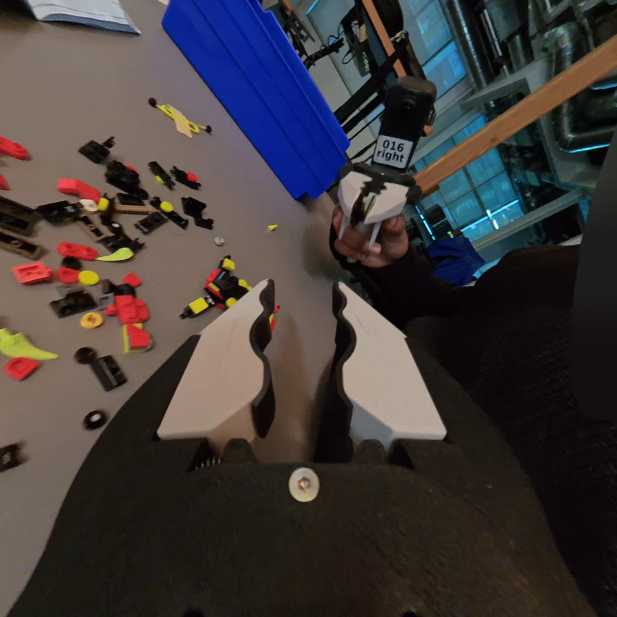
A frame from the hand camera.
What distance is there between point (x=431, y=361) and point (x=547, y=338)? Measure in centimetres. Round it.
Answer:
19 centimetres
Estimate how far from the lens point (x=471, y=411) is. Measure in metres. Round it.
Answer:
0.07 metres
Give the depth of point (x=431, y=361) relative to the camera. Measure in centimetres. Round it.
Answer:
8 centimetres
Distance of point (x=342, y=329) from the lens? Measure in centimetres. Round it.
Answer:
11 centimetres
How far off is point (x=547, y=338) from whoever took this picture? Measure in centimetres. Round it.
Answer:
21 centimetres
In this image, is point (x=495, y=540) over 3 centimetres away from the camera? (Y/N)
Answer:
Y
